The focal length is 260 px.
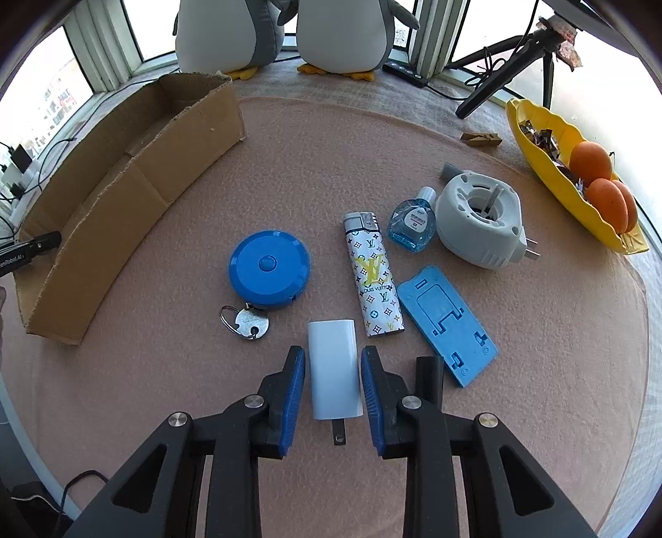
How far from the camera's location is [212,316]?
14.4 centimetres

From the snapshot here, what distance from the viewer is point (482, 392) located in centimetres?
14.6

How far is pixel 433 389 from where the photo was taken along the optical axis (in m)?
0.130

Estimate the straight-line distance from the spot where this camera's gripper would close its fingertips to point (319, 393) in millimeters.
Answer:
24

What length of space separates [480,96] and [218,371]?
0.378 metres

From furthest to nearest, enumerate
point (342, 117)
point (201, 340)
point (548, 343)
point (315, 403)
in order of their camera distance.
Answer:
point (342, 117), point (548, 343), point (201, 340), point (315, 403)

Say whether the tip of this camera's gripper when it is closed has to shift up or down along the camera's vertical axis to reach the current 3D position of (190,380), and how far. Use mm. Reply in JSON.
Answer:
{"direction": "down", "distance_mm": 20}

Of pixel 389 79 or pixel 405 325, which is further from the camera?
pixel 389 79

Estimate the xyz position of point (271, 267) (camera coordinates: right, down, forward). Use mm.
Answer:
(-35, -11, 144)

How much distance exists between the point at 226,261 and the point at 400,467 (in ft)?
0.565

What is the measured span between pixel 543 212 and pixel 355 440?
0.305 meters

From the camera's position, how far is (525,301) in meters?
0.173

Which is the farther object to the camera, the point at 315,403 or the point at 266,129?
the point at 266,129

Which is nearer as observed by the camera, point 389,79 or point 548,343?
point 548,343

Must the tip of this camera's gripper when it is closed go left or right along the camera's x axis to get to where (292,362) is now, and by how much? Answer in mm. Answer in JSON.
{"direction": "left", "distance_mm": 18}

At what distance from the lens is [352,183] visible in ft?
0.609

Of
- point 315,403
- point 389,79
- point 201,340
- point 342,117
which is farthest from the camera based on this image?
point 389,79

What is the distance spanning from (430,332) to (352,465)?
9.5 centimetres

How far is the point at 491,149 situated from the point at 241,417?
342 millimetres

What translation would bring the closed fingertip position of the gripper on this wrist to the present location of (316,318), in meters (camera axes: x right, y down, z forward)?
(-0.011, -0.018, 0.022)

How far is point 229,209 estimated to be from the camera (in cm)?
16.8

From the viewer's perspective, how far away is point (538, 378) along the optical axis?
0.153 meters

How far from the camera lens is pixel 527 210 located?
0.209m

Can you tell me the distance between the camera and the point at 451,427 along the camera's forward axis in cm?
6.9

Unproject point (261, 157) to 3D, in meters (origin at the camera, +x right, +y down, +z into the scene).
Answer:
(-0.059, -0.108, 0.187)

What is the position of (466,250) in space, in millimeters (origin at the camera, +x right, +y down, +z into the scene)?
(86, -24, 147)

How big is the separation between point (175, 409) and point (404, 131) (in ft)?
0.996
